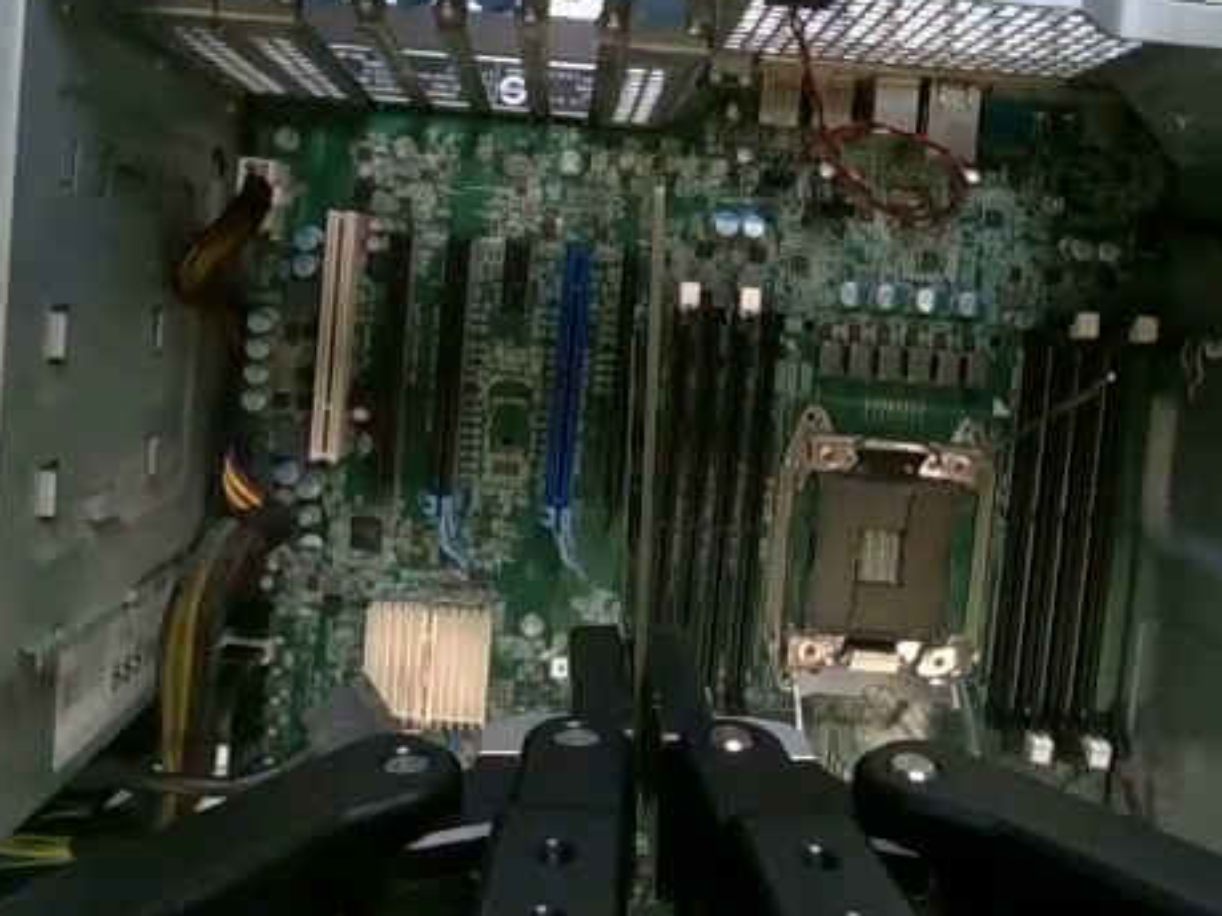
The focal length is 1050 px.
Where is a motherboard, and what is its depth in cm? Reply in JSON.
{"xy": [579, 374], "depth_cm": 36.6}
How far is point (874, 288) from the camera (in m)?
0.369
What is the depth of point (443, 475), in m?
0.365
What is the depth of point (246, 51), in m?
0.297
